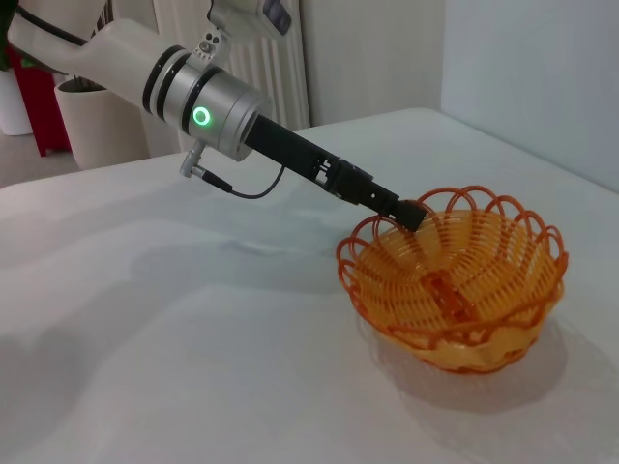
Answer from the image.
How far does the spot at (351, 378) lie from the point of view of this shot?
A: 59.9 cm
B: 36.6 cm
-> B
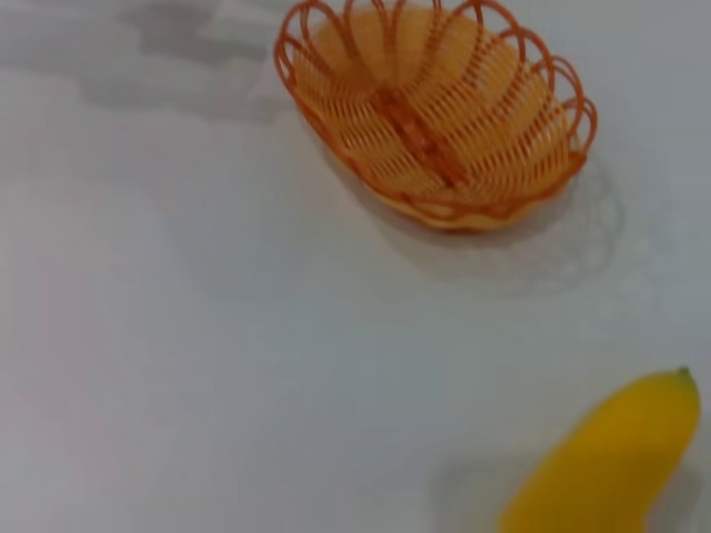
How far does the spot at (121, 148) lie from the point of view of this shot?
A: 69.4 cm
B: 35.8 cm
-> B
